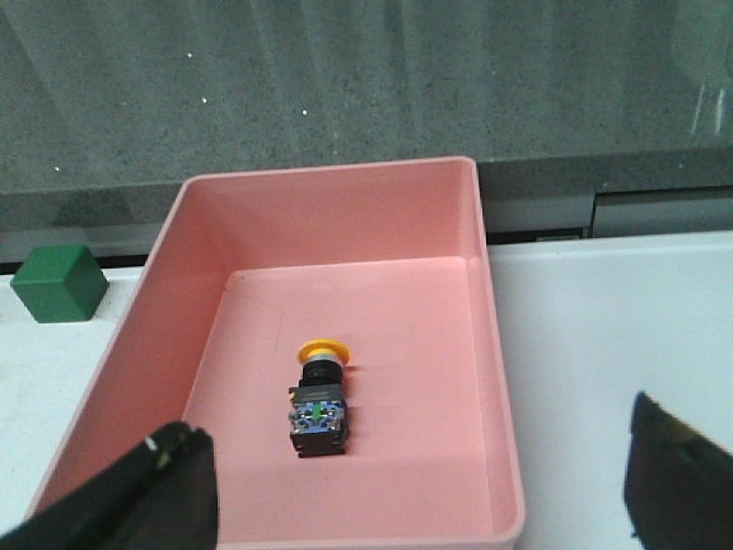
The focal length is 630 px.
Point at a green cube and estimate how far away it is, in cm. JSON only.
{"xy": [60, 283], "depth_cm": 52.2}
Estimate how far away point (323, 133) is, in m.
0.577
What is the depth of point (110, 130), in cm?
61.2
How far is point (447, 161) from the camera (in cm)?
50.8
